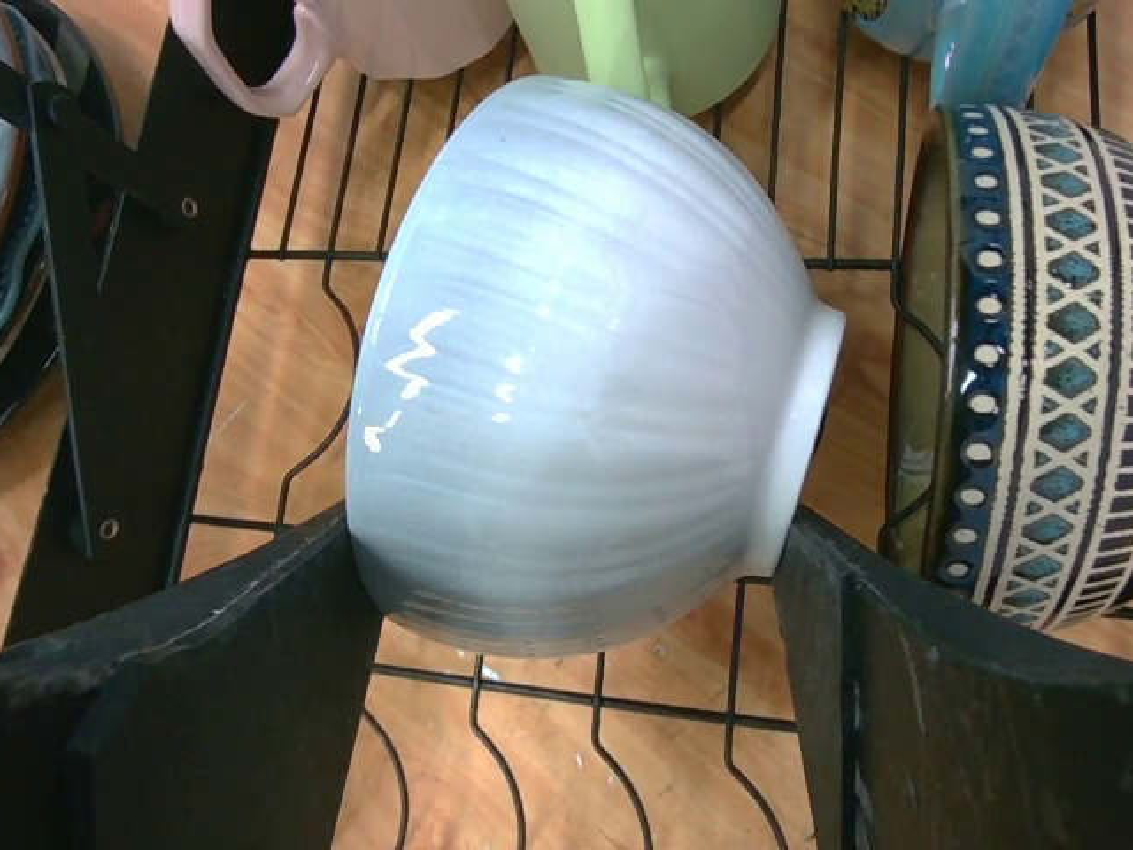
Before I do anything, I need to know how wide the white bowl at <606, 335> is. Approx. 7.1 cm.
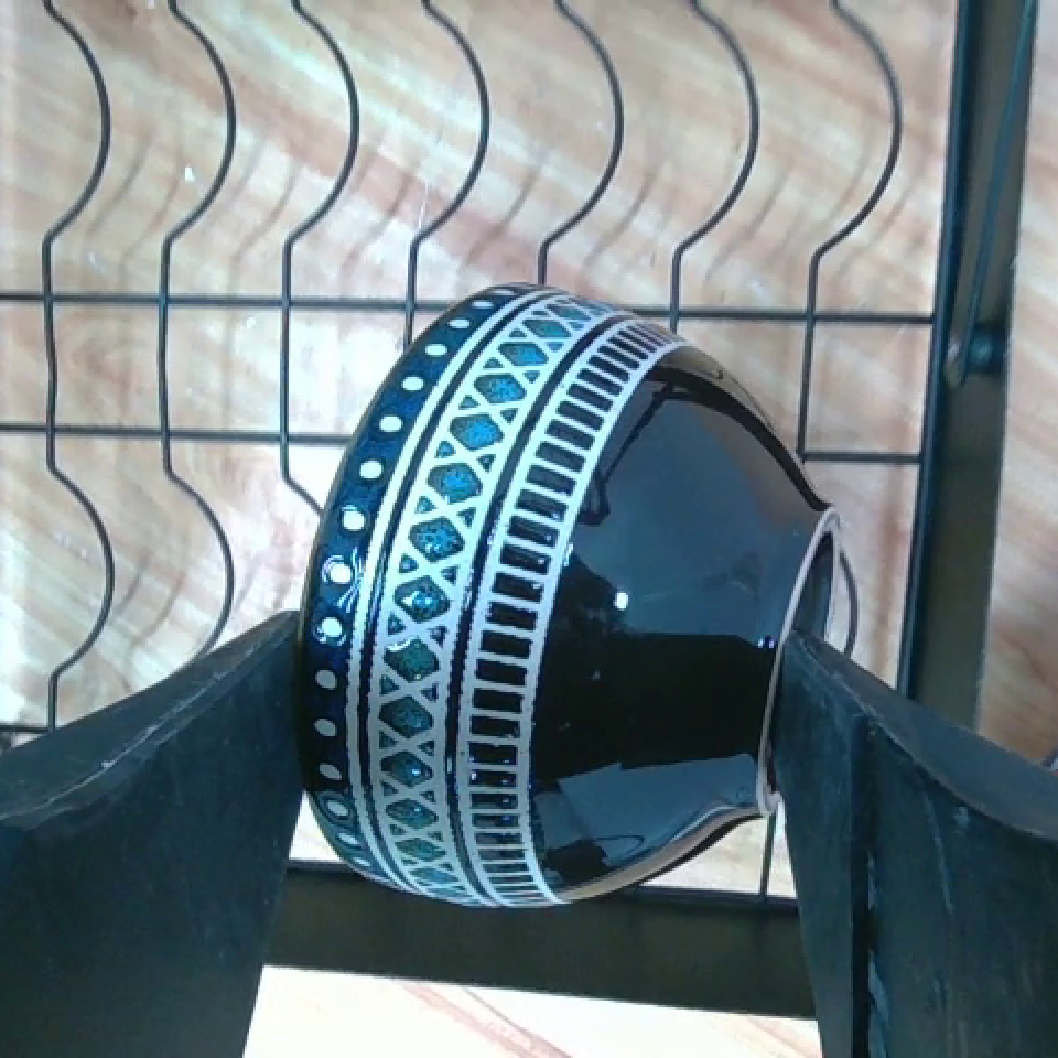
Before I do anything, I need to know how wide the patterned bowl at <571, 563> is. Approx. 6.5 cm.
